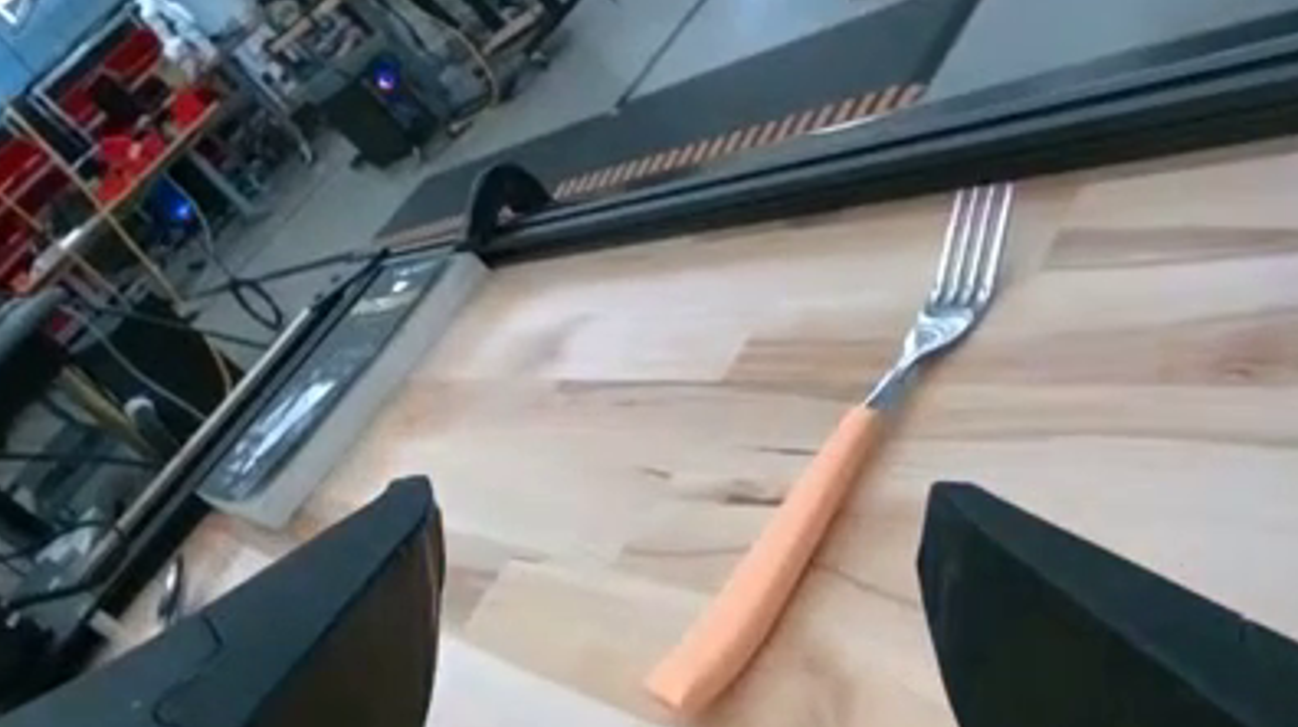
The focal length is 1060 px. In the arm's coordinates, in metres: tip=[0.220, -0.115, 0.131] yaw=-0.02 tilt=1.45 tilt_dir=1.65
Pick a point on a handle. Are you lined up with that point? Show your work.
Handle: pixel (703, 666)
Spot straight below the gripper: below the image
Error right in the image ≈ -0.080 m
Error up in the image ≈ 0.129 m
Image right, in the arm's axes = (cos(yaw), sin(yaw)) = (cos(-0.02), sin(-0.02)) = (1.000, -0.020)
Image up, in the arm's axes = (-sin(yaw), cos(yaw)) = (0.020, 1.000)
Move = error right × image right + error up × image up = -0.080 × (1.000, -0.020) + 0.129 × (0.020, 1.000) = (-0.077, 0.131) m
Target = tip + move = (0.220, -0.115) + (-0.077, 0.131) = (0.143, 0.016) m
Distance to move = √((-0.077)² + 0.131²) = 0.152 m
Lined up (within 0.02 m)? 0.152 ≥ 0.02, so no
